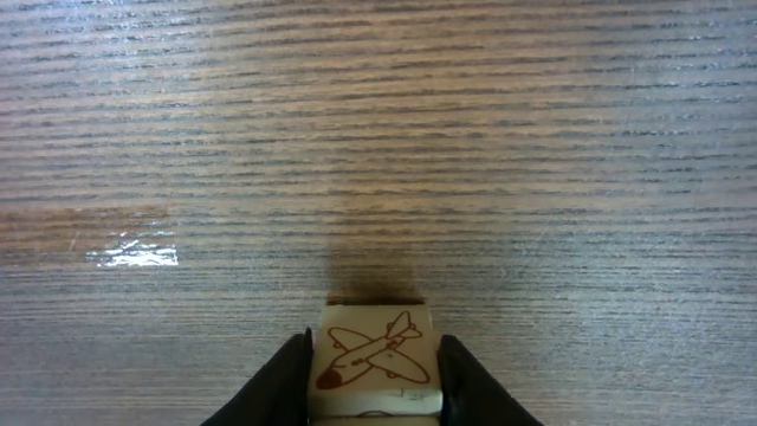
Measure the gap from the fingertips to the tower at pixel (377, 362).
9 mm

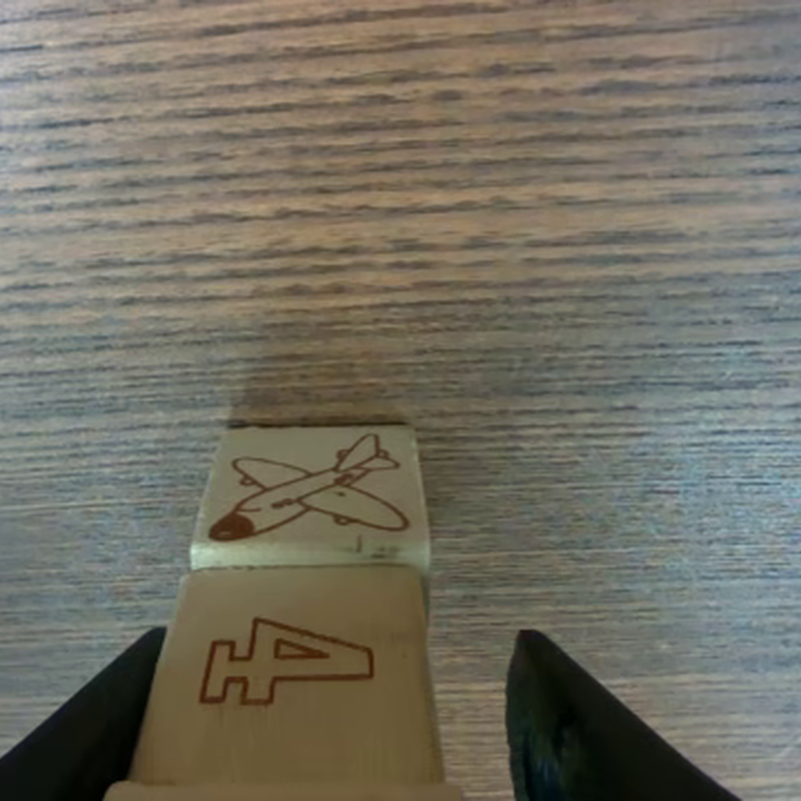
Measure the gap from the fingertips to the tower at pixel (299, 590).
17 mm

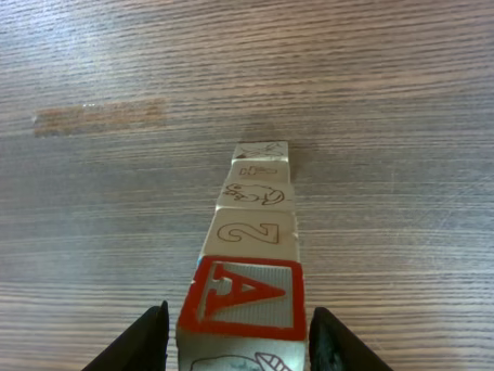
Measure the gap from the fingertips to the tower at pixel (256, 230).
32 mm

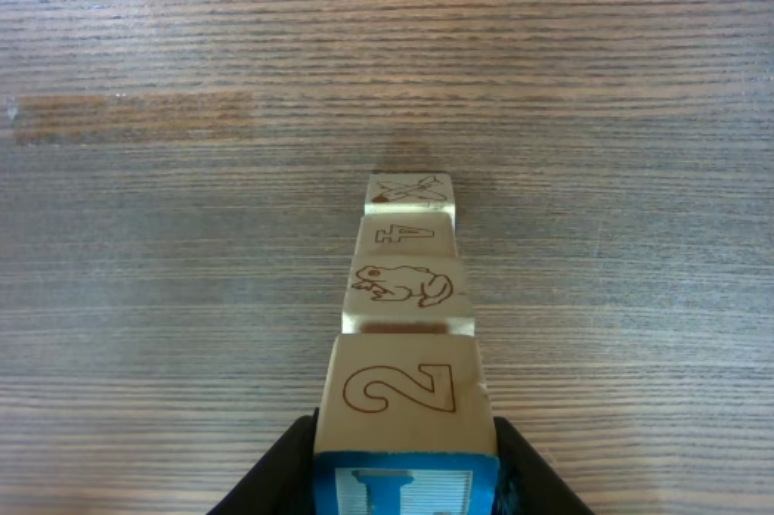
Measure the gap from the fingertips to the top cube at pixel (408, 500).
16 mm

